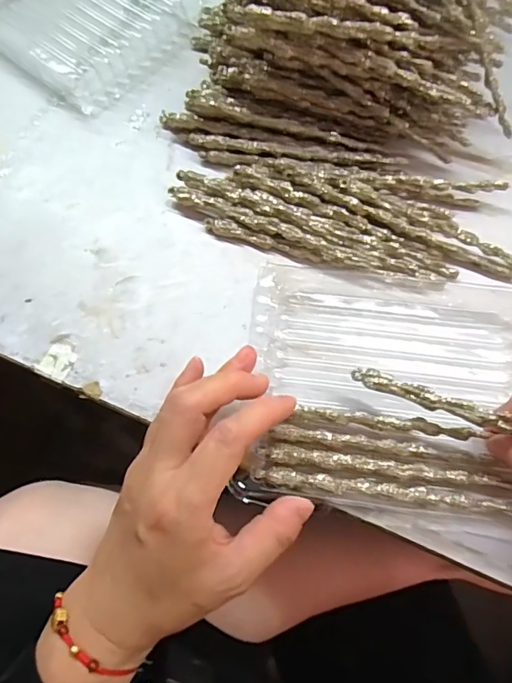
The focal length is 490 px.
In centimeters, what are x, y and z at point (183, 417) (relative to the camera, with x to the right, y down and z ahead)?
(-3.7, 3.8, 24.6)

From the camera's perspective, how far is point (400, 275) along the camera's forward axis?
12.84 inches

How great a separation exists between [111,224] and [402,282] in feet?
0.688

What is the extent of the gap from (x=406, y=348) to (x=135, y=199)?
0.725ft

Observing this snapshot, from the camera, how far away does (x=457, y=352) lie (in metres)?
0.319

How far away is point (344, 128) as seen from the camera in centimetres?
36.2

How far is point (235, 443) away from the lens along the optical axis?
244mm

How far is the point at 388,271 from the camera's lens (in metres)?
0.326

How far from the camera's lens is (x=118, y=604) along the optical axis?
250 millimetres

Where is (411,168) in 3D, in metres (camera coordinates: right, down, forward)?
(0.117, -0.130, 0.360)

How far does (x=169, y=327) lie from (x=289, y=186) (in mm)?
130

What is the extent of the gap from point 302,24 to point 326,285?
16.4 centimetres

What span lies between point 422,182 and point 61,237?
0.261 m

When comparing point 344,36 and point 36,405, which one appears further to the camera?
point 36,405

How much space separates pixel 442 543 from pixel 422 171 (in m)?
0.254

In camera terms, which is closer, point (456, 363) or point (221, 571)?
point (221, 571)

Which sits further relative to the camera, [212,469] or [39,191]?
[39,191]

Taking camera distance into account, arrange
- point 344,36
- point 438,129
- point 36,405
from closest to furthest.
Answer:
point 344,36 < point 438,129 < point 36,405

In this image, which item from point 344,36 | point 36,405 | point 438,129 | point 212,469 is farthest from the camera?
point 36,405

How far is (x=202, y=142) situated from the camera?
355 millimetres

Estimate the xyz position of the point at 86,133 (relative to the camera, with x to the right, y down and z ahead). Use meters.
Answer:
(-0.137, -0.167, 0.378)

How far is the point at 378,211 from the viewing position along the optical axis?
13.11 inches

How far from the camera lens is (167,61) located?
39.8cm
